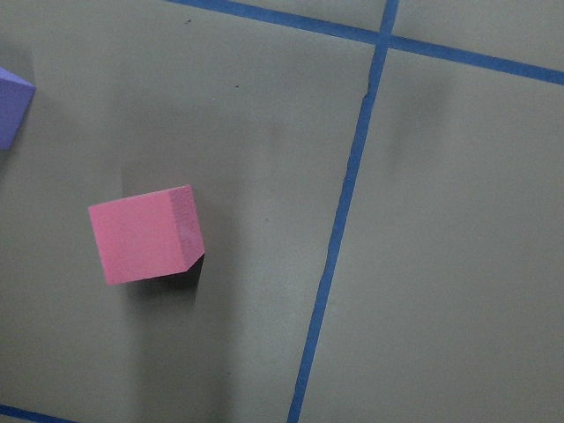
distance from camera to pixel <216, 289>? Use inches.
Answer: 14 inches
How much is the distance from pixel <458, 339> to pixel <108, 304>? Use inches.
Answer: 12 inches
What's the distance to pixel <464, 370> from the camera position? Use inches.
Answer: 14 inches
What's the straight distance from pixel <125, 315> over to pixel <216, 289>? Use inches.
Answer: 3 inches
